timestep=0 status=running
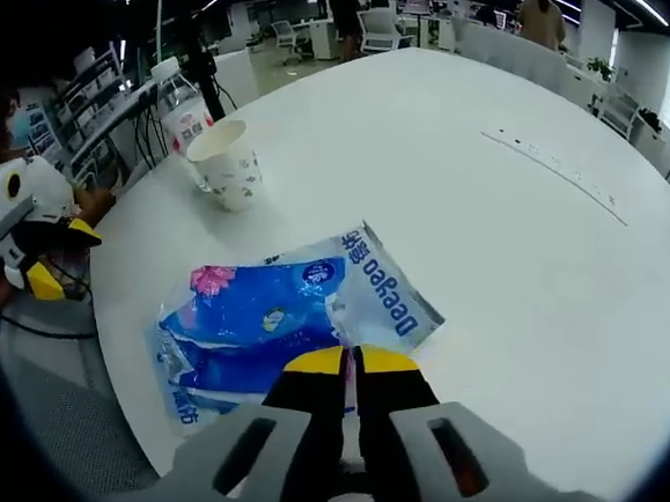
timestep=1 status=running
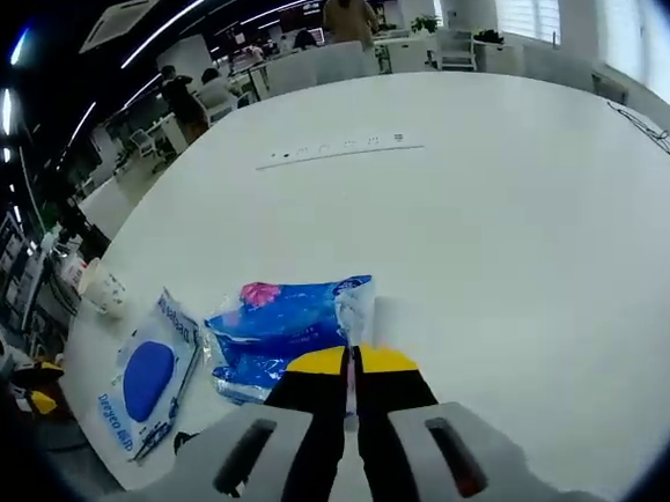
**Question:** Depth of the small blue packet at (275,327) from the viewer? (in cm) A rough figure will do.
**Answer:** 16 centimeters.

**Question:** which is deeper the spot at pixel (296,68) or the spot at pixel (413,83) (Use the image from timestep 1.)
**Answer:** The spot at pixel (296,68).

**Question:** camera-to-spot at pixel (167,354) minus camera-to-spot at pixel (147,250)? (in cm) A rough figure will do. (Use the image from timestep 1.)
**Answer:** -16 centimeters.

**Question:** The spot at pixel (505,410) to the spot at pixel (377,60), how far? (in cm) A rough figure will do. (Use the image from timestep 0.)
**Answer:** 80 centimeters.

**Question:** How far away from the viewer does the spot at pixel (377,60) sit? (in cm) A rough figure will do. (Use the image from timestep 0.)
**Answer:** 55 centimeters.

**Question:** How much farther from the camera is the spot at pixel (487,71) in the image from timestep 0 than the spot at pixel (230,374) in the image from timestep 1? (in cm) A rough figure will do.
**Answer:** 33 centimeters.

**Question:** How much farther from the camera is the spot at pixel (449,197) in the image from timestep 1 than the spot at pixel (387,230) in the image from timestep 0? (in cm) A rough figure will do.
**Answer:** 4 centimeters.

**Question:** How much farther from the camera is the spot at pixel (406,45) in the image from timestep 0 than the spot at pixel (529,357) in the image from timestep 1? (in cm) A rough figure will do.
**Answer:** 185 centimeters.

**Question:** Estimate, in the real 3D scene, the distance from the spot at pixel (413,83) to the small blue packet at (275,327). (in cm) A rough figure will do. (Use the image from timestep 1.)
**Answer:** 74 centimeters.

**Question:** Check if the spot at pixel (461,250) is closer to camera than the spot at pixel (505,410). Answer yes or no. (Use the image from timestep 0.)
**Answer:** No.

